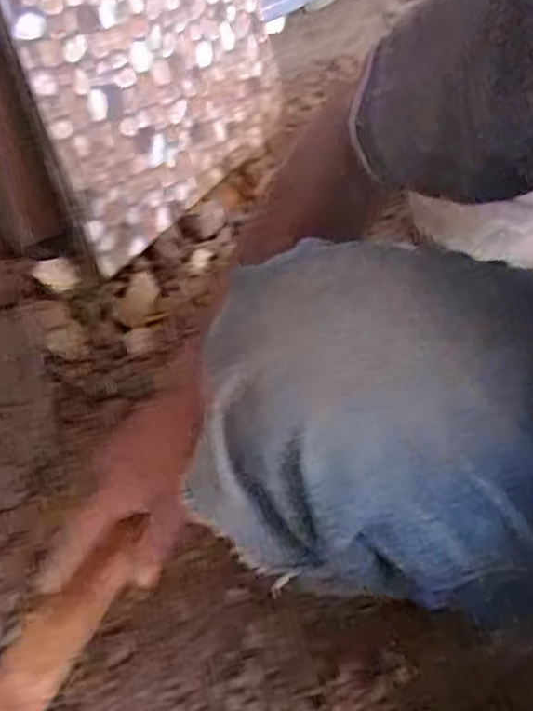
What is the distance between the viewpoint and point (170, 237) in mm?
826

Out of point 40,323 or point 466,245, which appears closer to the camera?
point 466,245

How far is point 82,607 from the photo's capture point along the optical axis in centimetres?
50.3

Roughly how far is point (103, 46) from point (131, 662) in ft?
1.78

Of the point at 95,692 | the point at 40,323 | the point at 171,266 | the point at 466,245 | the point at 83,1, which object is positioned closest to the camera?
the point at 466,245

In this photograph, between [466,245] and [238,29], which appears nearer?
[466,245]

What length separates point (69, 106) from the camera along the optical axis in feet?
2.18

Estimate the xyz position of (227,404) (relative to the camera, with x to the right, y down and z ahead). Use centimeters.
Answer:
(-1.6, 1.9, 30.6)

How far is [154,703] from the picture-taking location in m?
0.56

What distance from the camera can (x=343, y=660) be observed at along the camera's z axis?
59.9 centimetres

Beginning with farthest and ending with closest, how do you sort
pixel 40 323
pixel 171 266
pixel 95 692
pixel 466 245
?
pixel 171 266 > pixel 40 323 > pixel 95 692 > pixel 466 245

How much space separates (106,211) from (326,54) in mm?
565

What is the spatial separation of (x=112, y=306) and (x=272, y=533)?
0.47 metres

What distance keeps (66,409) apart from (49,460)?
0.05 meters

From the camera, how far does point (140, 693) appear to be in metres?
0.57

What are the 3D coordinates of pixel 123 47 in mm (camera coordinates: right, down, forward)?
(-146, -316, 715)

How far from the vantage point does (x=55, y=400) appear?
68.2 cm

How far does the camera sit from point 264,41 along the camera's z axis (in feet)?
3.00

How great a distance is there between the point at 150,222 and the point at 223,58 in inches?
9.21

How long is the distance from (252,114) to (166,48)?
0.18m

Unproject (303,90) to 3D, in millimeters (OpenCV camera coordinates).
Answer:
(56, -392, 1067)

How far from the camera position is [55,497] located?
2.102 feet

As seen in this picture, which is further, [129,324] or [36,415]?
[129,324]
